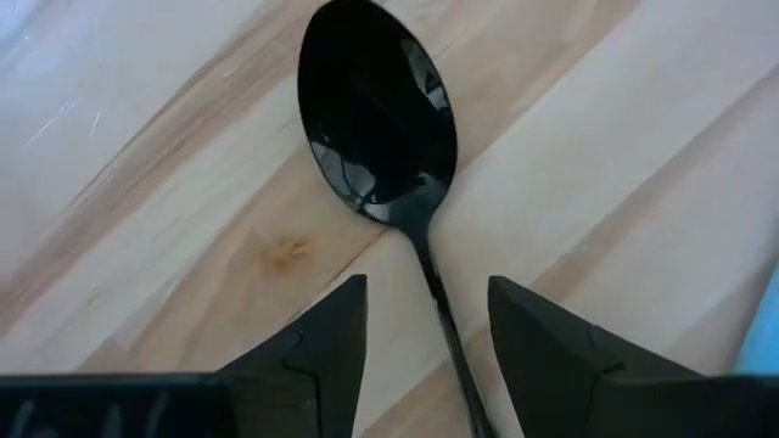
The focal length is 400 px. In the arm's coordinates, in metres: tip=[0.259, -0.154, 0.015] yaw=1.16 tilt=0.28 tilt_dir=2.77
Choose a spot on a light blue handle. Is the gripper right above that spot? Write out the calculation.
Light blue handle: at (758, 358)
Going straight down, the gripper lands at: (423, 273)
Gap right in the image ≈ 0.110 m
Gap up in the image ≈ -0.026 m
Image right, in the arm's axes = (cos(yaw), sin(yaw)) = (cos(1.16), sin(1.16)) = (0.399, 0.917)
Image up, in the arm's axes = (-sin(yaw), cos(yaw)) = (-0.917, 0.399)
Move = gap right · image right + gap up · image up = 0.110 · (0.399, 0.917) + (-0.026) · (-0.917, 0.399) = (0.068, 0.090) m
New position = tip + move = (0.259, -0.154) + (0.068, 0.090) = (0.327, -0.064) m
Distance to move = √(0.068² + 0.090²) = 0.113 m
Lined up (within 0.02 m)? 0.113 ≥ 0.02, so no
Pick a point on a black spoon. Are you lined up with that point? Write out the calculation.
Black spoon: at (371, 93)
Going straight down, the gripper lands at: (423, 273)
Gap right in the image ≈ -0.017 m
Gap up in the image ≈ 0.058 m
Image right, in the arm's axes = (cos(yaw), sin(yaw)) = (cos(1.16), sin(1.16)) = (0.399, 0.917)
Image up, in the arm's axes = (-sin(yaw), cos(yaw)) = (-0.917, 0.399)
Move = gap right · image right + gap up · image up = -0.017 · (0.399, 0.917) + 0.058 · (-0.917, 0.399) = (-0.060, 0.008) m
New position = tip + move = (0.259, -0.154) + (-0.060, 0.008) = (0.199, -0.146) m
Distance to move = √((-0.060)² + 0.008²) = 0.061 m
Lined up (within 0.02 m)? 0.061 ≥ 0.02, so no
